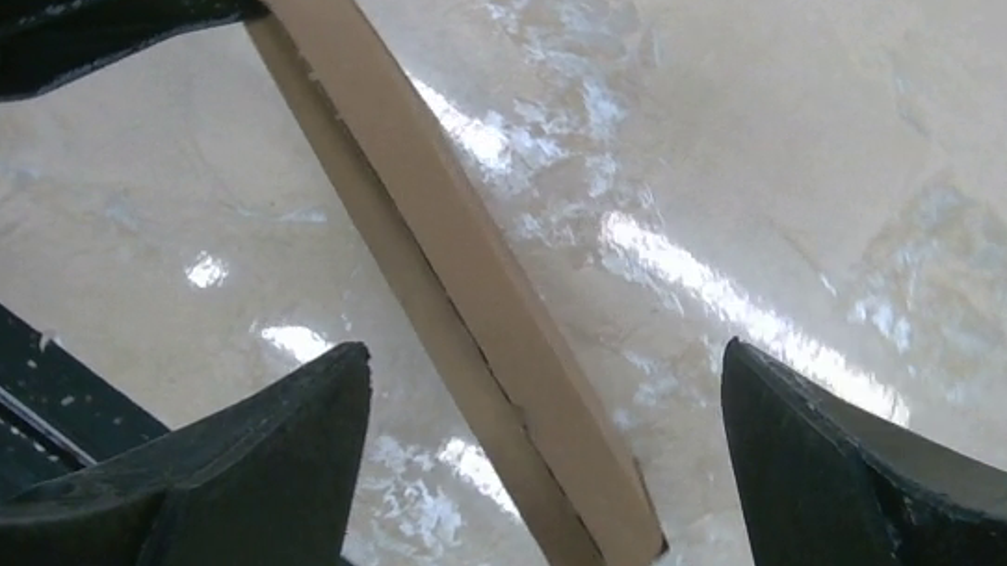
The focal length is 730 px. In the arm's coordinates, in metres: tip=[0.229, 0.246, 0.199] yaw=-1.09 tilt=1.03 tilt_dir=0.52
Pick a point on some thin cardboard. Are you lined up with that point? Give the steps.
Thin cardboard: pixel (524, 396)
Spot straight below the gripper: (557, 362)
Offset right in the image ≈ -0.009 m
Offset up in the image ≈ -0.009 m
Image right, in the arm's axes = (cos(yaw), sin(yaw)) = (cos(-1.09), sin(-1.09)) = (0.462, -0.887)
Image up, in the arm's axes = (-sin(yaw), cos(yaw)) = (0.887, 0.462)
Move = offset right × image right + offset up × image up = -0.009 × (0.462, -0.887) + (-0.009) × (0.887, 0.462) = (-0.012, 0.004) m
Goal = tip + move = (0.229, 0.246) + (-0.012, 0.004) = (0.217, 0.250) m
Length of the move = √((-0.012)² + 0.004²) = 0.013 m
Lined up (within 0.02 m)? 0.013 < 0.02, so yes
